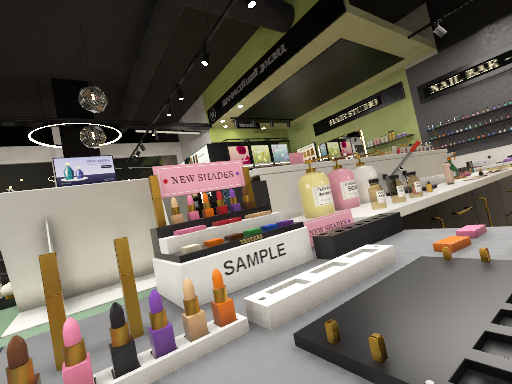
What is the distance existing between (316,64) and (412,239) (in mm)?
4656

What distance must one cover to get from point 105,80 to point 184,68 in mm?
1623

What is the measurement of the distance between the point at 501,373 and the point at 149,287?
2.016 feet

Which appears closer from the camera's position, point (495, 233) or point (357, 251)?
point (357, 251)

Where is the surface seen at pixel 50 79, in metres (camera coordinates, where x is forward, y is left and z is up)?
(5.063, 3.921, 2.146)

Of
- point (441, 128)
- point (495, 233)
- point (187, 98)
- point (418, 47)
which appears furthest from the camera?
point (187, 98)

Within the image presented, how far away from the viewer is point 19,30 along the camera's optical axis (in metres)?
3.80

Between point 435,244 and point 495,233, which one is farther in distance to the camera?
point 495,233

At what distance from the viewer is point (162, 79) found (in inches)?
230.38

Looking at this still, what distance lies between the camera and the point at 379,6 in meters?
4.85

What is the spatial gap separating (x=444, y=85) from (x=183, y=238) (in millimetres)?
6054

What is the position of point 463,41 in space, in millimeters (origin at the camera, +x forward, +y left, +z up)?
(4628, -3619, 2625)

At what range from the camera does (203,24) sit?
441.5 cm

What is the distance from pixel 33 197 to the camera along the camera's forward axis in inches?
21.95

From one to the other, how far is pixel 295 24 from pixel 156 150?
568.4cm

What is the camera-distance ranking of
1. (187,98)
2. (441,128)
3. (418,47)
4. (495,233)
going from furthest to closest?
(187,98)
(441,128)
(418,47)
(495,233)

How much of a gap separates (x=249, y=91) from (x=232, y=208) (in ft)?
16.40

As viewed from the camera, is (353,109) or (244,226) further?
(353,109)

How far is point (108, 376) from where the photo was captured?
24.3cm

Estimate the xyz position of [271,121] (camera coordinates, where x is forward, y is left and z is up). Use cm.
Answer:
(699.0, -40.8, 185.7)

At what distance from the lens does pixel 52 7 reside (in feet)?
11.61

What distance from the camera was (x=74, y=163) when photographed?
4903 millimetres

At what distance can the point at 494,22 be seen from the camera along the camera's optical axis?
428.1 centimetres
